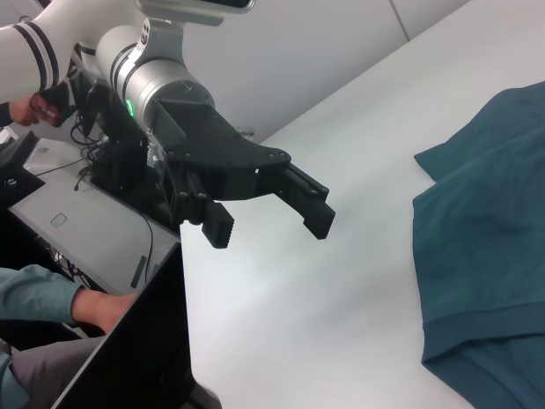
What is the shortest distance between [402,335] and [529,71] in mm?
319

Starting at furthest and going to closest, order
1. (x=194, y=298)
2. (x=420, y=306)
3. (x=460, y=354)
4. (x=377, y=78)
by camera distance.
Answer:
(x=377, y=78) → (x=194, y=298) → (x=420, y=306) → (x=460, y=354)

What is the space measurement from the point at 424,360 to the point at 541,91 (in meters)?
0.296

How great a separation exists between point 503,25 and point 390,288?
0.408 metres

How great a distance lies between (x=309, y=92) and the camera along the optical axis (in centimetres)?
85.7

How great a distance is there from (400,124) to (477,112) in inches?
3.67

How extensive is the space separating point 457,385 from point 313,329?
132 mm

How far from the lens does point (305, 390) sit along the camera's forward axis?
0.378m

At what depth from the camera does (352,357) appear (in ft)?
1.232

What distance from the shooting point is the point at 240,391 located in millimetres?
414

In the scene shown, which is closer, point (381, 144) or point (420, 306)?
point (420, 306)

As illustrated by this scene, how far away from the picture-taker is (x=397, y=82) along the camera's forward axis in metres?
0.688

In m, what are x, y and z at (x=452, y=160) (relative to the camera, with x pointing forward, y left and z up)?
(0.483, -0.163, 0.039)

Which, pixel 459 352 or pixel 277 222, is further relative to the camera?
pixel 277 222

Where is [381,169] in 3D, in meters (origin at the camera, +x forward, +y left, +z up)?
(0.546, -0.112, 0.036)

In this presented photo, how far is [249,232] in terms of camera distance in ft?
1.995

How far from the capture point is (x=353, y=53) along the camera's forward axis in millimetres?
839

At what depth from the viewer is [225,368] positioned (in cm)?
44.7

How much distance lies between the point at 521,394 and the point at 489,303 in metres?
0.069

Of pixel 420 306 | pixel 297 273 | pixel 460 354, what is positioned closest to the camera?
pixel 460 354

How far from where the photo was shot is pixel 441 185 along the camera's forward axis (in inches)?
18.02

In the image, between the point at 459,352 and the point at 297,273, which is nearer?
the point at 459,352

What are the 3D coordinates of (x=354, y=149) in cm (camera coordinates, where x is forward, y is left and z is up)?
(61.5, -9.5, 6.4)
